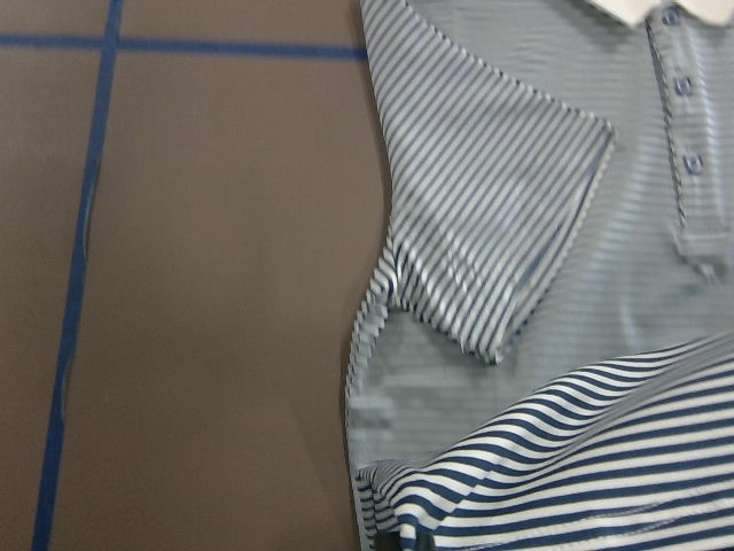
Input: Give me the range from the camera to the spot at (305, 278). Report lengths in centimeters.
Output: approximately 33 cm
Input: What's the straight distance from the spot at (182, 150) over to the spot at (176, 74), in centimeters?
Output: approximately 6 cm
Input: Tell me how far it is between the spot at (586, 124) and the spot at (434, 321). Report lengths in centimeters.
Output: approximately 17 cm
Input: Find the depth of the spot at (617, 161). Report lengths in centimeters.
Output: approximately 35 cm
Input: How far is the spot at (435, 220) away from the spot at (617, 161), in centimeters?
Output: approximately 13 cm
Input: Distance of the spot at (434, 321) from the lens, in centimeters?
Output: approximately 31 cm
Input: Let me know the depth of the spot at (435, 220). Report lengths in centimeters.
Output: approximately 33 cm
